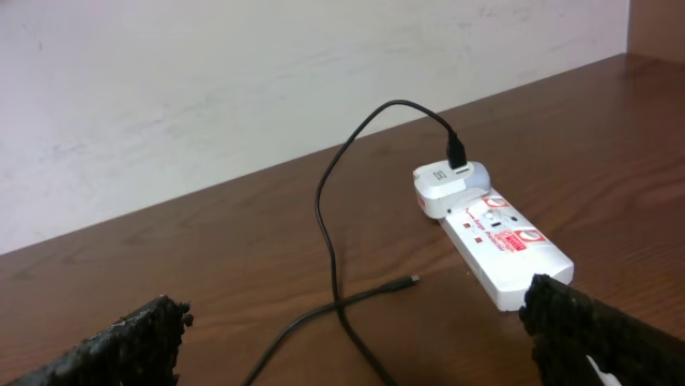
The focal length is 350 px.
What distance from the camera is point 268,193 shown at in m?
0.536

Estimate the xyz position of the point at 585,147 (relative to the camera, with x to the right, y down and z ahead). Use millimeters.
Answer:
(288, -52, 402)

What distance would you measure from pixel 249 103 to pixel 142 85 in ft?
0.526

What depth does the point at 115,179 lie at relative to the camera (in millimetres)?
596

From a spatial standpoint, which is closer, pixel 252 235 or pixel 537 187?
pixel 537 187

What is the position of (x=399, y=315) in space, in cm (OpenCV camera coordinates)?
(5.0, 10.2, 28.7)

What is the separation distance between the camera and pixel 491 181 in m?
0.400

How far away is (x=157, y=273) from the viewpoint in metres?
0.441

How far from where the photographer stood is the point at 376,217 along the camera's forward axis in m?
0.407

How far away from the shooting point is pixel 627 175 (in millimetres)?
344

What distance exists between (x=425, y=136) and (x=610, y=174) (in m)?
0.246

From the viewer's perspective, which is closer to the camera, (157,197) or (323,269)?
(323,269)

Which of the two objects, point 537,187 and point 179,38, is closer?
point 537,187

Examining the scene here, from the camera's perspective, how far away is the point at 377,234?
1.255 feet

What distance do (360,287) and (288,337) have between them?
0.253 ft

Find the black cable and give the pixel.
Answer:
[353, 332]

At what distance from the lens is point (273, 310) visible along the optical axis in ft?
1.091

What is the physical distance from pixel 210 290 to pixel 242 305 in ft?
0.187
